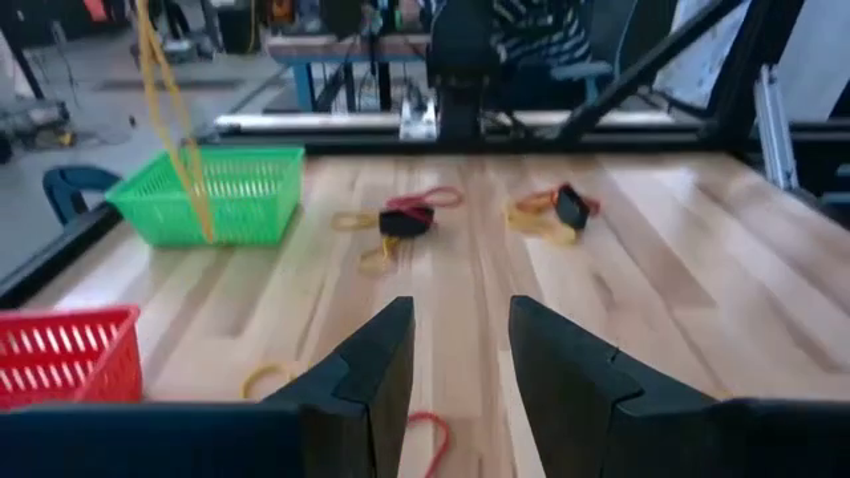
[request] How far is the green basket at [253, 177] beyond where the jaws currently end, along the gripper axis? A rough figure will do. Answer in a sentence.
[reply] The gripper's remaining advance to be level with the green basket at [253, 177] is 366 mm.
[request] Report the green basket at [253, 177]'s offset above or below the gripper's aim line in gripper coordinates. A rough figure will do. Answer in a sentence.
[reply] In gripper coordinates, the vertical correction needed to align with the green basket at [253, 177] is 37 mm down.
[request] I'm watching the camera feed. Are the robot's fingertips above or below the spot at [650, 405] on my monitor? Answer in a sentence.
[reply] In the photo, the robot's fingertips are above the spot at [650, 405].
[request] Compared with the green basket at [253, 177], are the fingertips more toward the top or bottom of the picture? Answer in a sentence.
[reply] The fingertips are closer to the bottom edge than the green basket at [253, 177].
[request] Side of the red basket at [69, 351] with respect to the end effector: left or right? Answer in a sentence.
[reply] Aligning the TCP with the red basket at [69, 351] requires a shift to the left.
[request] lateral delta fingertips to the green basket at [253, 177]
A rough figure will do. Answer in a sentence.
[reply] The side offset from the fingertips to the green basket at [253, 177] works out to 202 mm left.
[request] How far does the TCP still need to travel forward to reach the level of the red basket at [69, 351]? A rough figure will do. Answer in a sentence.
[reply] Looking down the gripper's axis, the fingertips are behind the red basket at [69, 351] by 118 mm.
